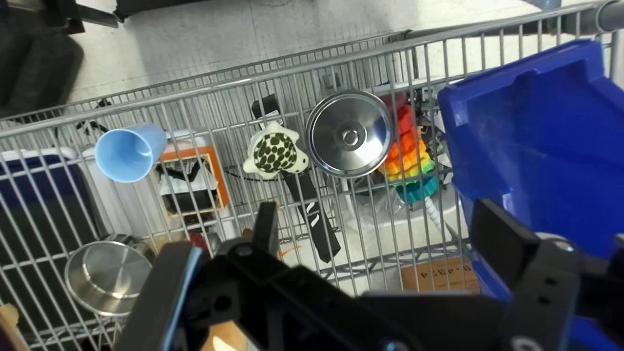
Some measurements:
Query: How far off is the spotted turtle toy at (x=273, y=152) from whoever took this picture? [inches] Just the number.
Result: 15
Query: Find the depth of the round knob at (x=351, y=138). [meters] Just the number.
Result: 0.38
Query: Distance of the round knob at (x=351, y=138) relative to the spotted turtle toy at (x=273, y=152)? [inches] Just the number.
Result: 3
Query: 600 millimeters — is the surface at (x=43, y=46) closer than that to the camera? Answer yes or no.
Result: No.
